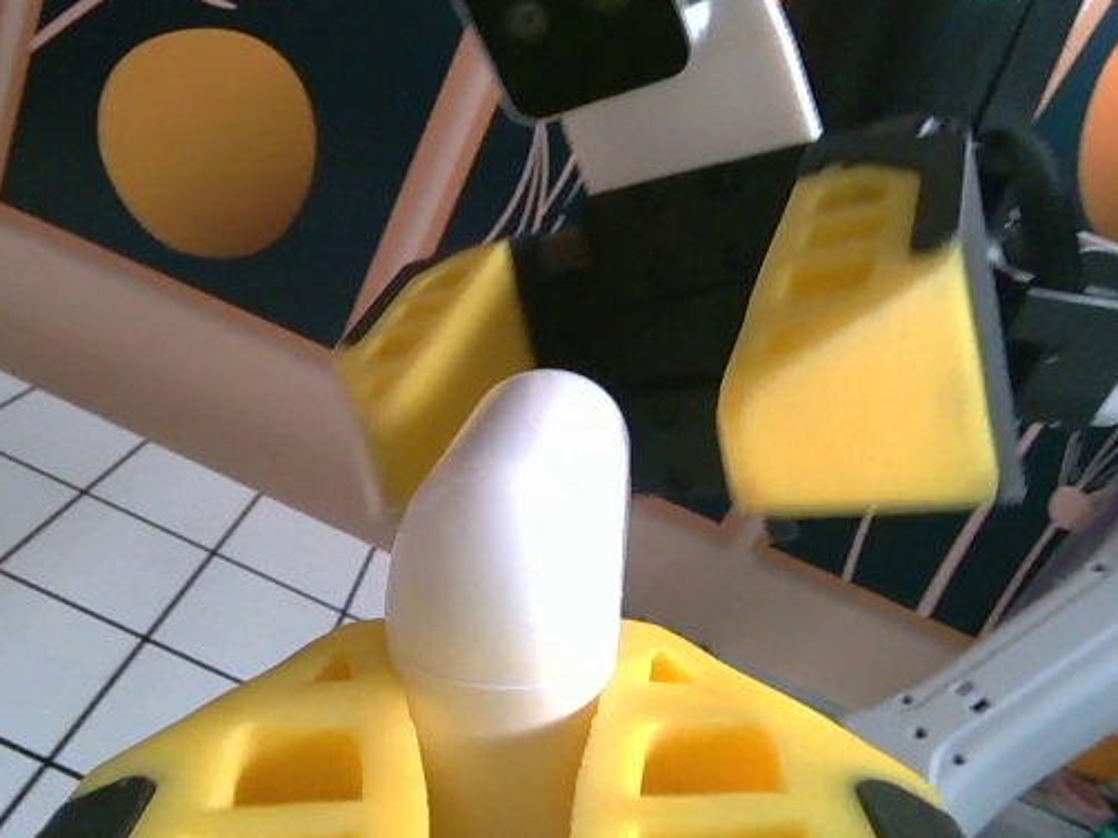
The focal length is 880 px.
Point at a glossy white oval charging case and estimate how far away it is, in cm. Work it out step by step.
Position in the image: (503, 536)
Edges: (386, 620), (616, 638)
Span in the image = sqrt((616 - 386)^2 + (638 - 620)^2) = 231 px
True span: about 2.1 cm
Depth = focal length * true span / span in the image = 880 * 2.1 / 231 = 8.0 cm
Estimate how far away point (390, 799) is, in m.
0.06
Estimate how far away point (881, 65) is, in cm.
21.6
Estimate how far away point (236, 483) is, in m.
0.70
